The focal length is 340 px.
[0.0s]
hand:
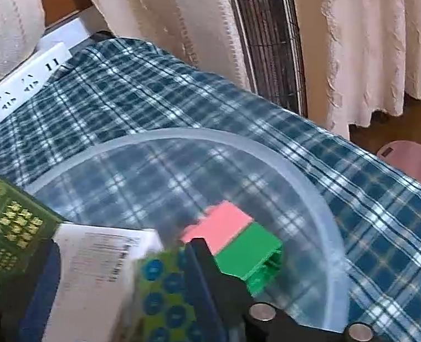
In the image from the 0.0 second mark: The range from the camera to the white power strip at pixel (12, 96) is 40.6 centimeters.
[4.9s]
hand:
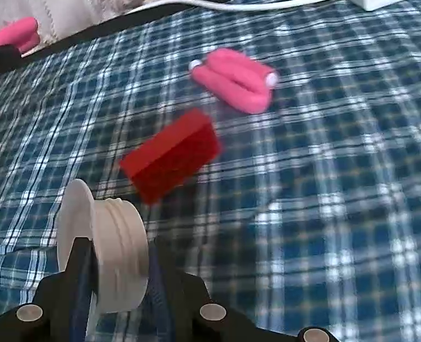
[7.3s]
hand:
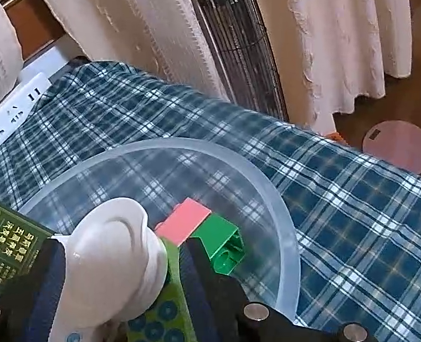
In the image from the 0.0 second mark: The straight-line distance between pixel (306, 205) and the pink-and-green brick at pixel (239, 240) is 3.8 centimeters.
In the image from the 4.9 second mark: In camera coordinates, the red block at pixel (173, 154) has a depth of 21.1 centimeters.
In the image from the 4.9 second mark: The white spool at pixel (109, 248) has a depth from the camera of 11.7 centimeters.
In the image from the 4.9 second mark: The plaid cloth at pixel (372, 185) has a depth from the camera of 19.1 centimeters.
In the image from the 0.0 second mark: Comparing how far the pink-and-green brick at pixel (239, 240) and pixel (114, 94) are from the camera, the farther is pixel (114, 94).
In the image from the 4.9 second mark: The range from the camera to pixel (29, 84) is 39.5 centimeters.
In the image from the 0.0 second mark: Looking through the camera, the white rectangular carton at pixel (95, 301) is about 14.9 centimeters away.
